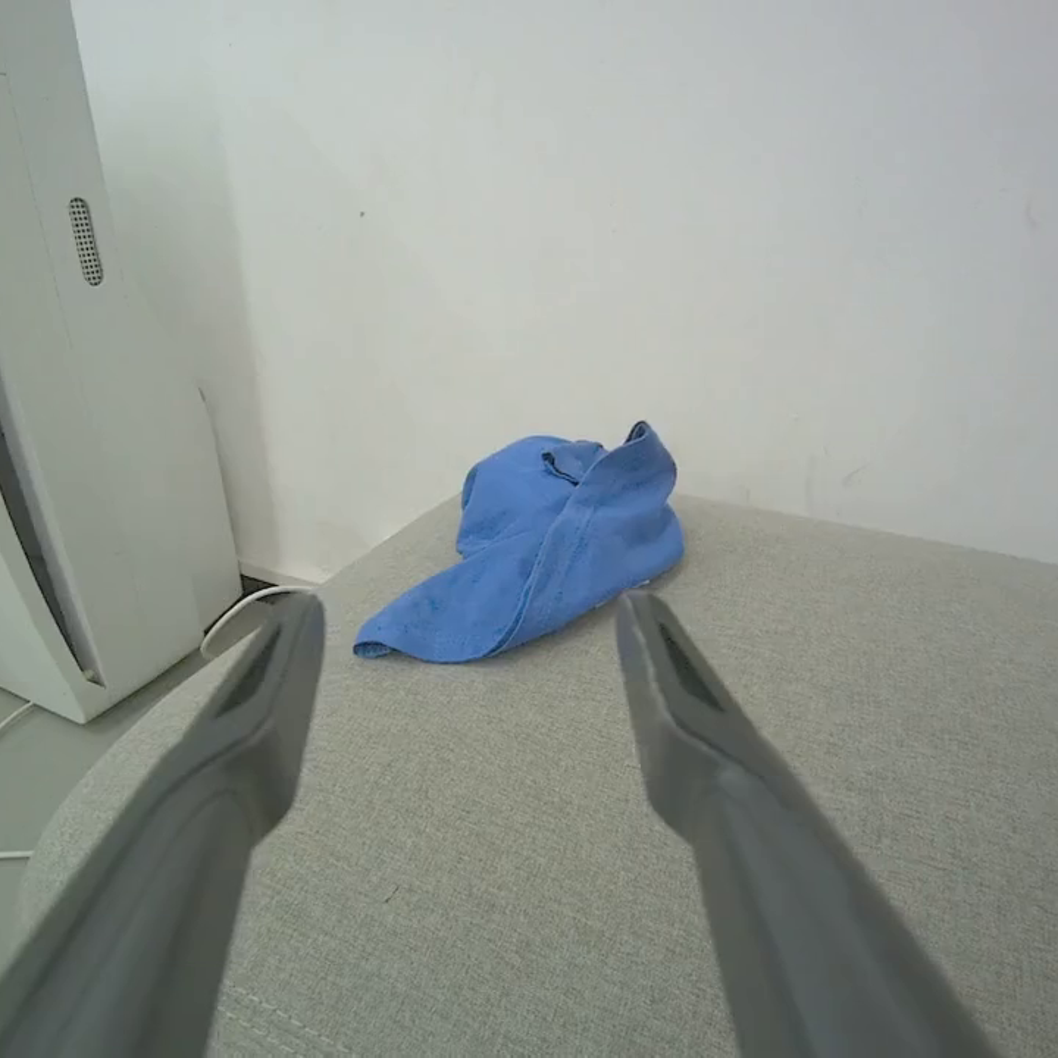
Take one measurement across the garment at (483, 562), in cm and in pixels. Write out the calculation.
Real size ≈ 22.4 cm
Endpoints: (361, 629), (673, 461)
Size in pixels = √((673 - 361)² + (629 - 461)²) = 354 px
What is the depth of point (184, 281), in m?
1.01
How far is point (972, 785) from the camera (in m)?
0.29
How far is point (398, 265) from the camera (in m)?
0.85
